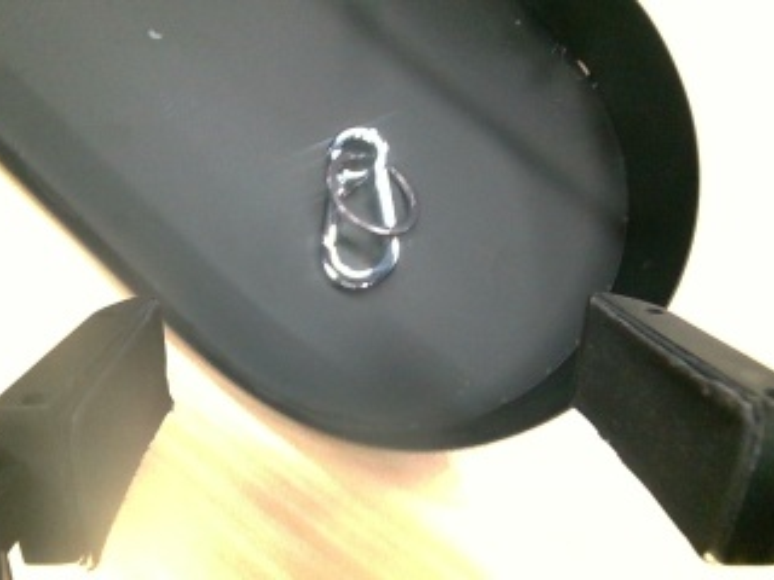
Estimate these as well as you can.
What does the shiny silver snap hook @ <356, 172> measure lengthwise?
2.0 inches
The shiny silver snap hook @ <356, 172>: how wide?
1.1 inches
Looking at this photo, what's the depth of the shiny silver snap hook @ <356, 172>?
6.4 inches
